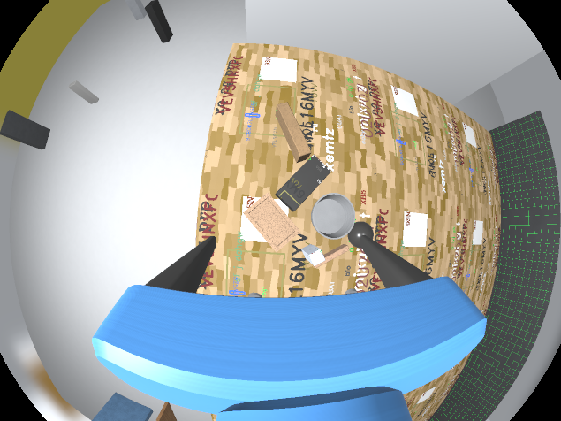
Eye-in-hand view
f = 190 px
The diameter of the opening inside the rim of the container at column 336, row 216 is 6.0 centimetres.
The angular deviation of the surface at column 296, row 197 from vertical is 90 degrees.
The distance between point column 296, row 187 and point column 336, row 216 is 7.7 centimetres.
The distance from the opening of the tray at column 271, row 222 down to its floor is 0.8 centimetres.
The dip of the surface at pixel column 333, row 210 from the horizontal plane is 0 degrees.
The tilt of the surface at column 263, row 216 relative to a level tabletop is 0 degrees.
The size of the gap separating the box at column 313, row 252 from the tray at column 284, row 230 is 2.2 centimetres.
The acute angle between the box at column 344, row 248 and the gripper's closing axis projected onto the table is 25 degrees.
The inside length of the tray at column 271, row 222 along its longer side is 6.1 centimetres.
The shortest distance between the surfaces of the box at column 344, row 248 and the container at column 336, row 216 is 1.8 centimetres.
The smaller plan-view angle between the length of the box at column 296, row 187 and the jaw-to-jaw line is 47 degrees.
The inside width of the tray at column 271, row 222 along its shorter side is 3.4 centimetres.
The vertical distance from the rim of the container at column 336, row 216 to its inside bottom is 2.4 centimetres.
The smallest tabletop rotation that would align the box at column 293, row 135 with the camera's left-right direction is 68 degrees.
